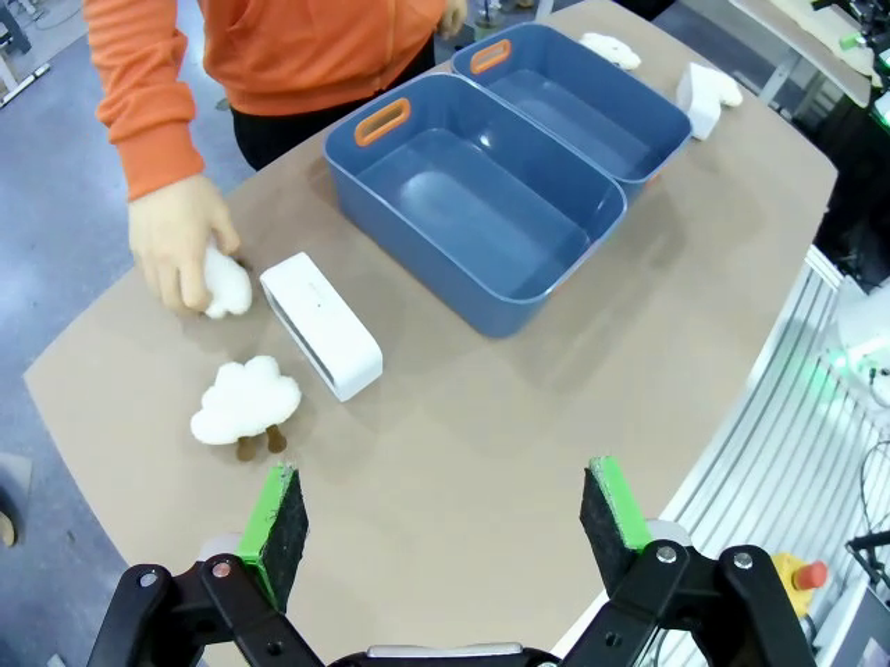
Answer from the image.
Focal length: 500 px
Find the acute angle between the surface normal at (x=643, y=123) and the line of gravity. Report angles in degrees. 86 deg.
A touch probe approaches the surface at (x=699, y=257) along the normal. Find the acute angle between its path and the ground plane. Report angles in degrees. 90 deg.
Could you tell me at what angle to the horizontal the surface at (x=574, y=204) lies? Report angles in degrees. 86 deg.
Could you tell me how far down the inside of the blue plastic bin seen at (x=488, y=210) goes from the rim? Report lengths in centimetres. 8.5 cm.
